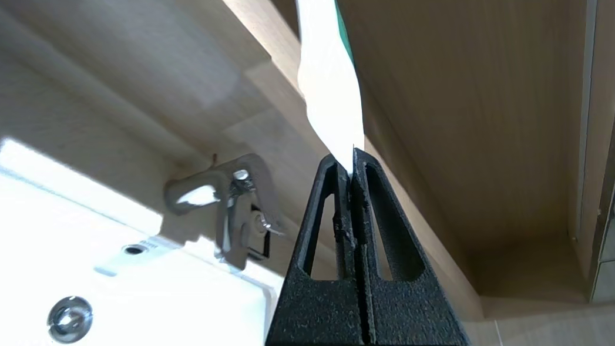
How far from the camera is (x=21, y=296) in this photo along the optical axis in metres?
0.457

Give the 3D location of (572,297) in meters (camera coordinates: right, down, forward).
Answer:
(0.493, 0.232, 0.690)

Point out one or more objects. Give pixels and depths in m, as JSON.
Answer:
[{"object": "sachet", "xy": [328, 77], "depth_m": 0.133}]

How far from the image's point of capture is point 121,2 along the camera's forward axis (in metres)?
0.360

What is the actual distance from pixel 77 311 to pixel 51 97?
0.283 m

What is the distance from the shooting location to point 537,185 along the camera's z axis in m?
0.616

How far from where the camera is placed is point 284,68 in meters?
0.235

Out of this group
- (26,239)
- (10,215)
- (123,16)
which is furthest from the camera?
(26,239)

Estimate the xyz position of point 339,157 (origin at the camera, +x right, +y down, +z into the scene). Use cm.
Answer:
(1.1, -0.5, 12.6)

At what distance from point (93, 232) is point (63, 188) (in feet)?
0.259

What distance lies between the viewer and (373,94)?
0.467 metres

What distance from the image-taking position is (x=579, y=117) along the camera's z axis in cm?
41.8

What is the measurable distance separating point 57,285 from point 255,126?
1.073ft

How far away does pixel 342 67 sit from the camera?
0.135 metres

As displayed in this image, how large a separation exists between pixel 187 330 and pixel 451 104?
0.538 metres

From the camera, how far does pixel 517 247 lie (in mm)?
779

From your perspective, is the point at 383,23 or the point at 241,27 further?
the point at 383,23
